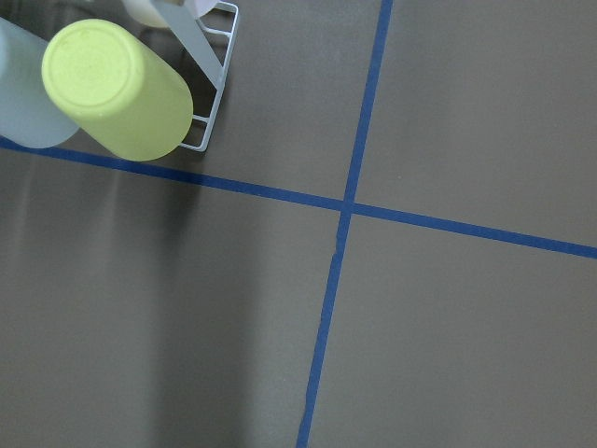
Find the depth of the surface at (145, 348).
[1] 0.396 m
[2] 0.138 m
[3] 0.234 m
1
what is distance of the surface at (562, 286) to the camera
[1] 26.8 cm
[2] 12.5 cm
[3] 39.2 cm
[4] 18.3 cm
3
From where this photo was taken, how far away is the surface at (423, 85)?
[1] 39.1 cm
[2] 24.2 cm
1
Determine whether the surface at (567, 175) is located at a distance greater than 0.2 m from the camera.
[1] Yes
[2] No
1
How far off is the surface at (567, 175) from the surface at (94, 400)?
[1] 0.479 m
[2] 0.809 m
1
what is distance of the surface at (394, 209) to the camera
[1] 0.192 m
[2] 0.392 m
2
